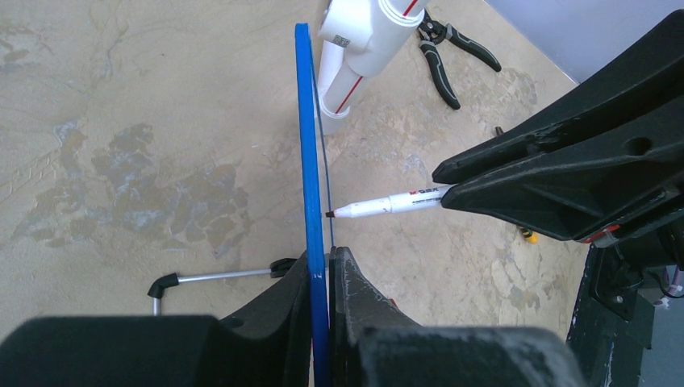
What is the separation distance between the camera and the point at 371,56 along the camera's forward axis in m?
0.246

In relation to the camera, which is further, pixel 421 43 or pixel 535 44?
pixel 535 44

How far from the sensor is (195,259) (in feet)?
0.991

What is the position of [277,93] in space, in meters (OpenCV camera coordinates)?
(-0.077, -0.113, 0.377)

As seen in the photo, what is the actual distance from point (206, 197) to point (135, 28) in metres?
0.189

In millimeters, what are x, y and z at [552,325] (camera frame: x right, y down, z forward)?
(250, 157, 418)

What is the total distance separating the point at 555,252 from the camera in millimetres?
454

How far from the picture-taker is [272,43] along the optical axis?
394mm

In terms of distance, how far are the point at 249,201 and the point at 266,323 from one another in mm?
274

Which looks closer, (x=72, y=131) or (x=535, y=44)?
(x=72, y=131)

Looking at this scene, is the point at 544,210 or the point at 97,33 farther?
the point at 97,33

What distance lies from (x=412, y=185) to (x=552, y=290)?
228 mm

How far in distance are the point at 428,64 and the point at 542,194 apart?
35.5cm

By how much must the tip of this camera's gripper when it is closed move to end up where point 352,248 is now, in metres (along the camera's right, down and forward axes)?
(0.014, 0.029, 0.208)

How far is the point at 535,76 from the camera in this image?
550mm

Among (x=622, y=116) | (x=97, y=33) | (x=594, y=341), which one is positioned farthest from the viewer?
(x=594, y=341)

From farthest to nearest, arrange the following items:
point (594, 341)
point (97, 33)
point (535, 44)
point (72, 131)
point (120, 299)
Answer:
point (535, 44) > point (594, 341) > point (97, 33) > point (72, 131) > point (120, 299)

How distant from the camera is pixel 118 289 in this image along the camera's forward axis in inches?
10.85

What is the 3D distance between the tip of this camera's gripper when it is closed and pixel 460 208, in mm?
70

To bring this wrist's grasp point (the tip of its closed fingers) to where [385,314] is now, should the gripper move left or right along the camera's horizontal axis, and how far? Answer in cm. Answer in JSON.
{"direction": "right", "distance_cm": 1.7}

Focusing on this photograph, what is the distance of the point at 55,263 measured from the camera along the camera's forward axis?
0.267m

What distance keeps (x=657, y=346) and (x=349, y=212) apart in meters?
0.539

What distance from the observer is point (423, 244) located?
0.387 metres

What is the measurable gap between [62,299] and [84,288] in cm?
1.5

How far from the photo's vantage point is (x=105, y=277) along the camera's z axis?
0.902 ft

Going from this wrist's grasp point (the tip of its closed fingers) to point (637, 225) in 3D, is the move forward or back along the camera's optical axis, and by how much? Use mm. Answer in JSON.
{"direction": "forward", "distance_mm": 22}

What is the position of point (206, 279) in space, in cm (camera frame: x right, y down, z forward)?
(-12.2, 7.2, 29.9)
